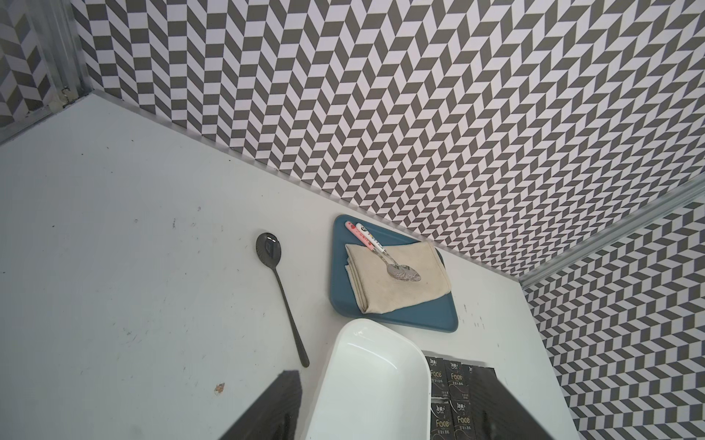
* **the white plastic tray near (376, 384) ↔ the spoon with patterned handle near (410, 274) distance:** 22 cm
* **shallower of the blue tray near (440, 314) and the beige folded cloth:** the beige folded cloth
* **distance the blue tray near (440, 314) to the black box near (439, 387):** 15 cm
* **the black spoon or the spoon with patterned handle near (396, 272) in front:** the black spoon
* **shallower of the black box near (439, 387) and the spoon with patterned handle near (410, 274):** the black box
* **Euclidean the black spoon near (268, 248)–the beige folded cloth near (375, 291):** 21 cm
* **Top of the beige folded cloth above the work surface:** 3 cm
